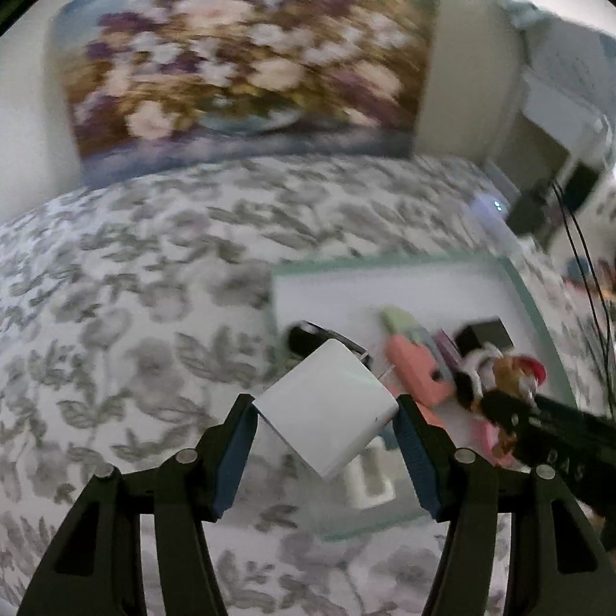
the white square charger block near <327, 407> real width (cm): 4
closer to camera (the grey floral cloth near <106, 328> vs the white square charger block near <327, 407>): white square charger block
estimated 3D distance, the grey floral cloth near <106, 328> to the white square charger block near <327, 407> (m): 0.27
